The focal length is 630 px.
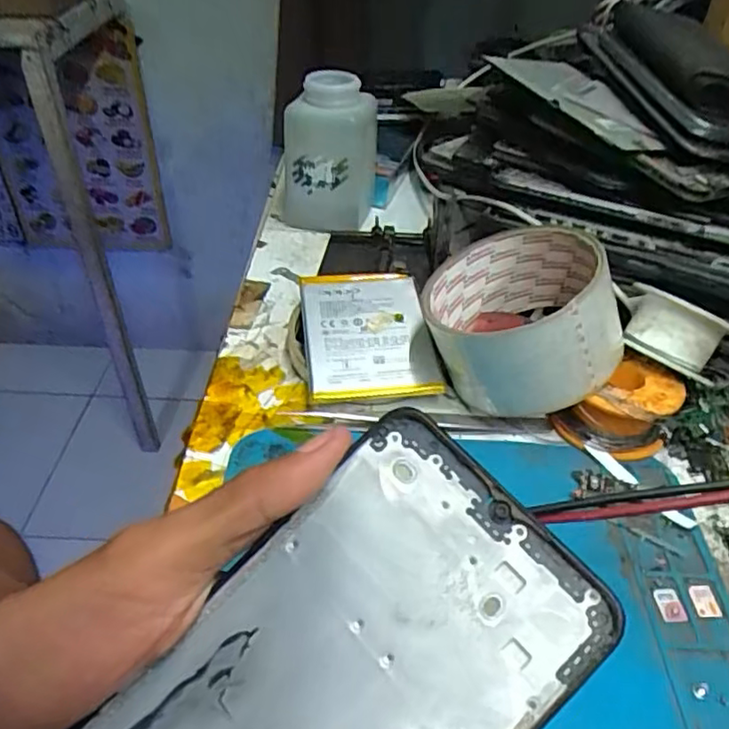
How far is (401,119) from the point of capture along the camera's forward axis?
56.6cm

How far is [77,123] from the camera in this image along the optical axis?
146.2 cm

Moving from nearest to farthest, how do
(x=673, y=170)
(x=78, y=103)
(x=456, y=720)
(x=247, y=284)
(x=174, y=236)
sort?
(x=456, y=720) < (x=673, y=170) < (x=247, y=284) < (x=78, y=103) < (x=174, y=236)

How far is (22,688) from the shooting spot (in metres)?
0.14

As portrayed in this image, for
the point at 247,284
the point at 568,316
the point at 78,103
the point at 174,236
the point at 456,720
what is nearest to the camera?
the point at 456,720

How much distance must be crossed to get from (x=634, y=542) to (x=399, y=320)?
0.15 metres

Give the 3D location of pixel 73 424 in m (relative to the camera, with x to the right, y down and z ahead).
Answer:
(-0.749, 0.154, 1.619)

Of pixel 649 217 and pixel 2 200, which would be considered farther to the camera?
pixel 2 200

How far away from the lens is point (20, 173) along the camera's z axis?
59.89 inches

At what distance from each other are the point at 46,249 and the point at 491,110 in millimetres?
1504

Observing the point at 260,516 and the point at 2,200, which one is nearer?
the point at 260,516

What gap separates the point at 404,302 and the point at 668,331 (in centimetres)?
12.7

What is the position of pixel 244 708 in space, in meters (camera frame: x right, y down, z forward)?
(-0.028, 0.081, 0.148)

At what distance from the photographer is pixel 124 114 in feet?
4.74

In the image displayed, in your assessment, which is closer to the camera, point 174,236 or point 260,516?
point 260,516

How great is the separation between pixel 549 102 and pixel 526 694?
12.72 inches

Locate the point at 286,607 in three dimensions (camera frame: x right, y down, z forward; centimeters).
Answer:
(-1.9, 5.9, 15.2)

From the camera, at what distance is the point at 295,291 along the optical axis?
1.253ft

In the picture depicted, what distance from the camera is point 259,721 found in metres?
0.15

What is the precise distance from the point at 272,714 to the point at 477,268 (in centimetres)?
23.2

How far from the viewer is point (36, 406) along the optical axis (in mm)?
1659

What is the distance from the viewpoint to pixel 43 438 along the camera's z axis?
163.3 cm

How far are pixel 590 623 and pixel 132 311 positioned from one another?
1.82m
